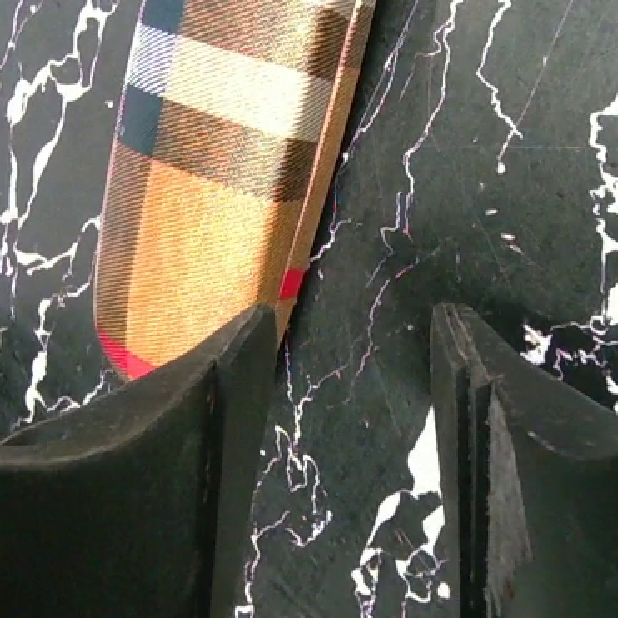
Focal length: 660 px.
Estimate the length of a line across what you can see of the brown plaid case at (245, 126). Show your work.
Actual span: about 6.1 cm
Edge pixels: (124, 96), (339, 150)
Span in the image = sqrt((339 - 124)^2 + (150 - 96)^2) = 222 px
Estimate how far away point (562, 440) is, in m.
0.07
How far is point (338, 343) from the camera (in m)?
0.20
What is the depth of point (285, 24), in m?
0.16
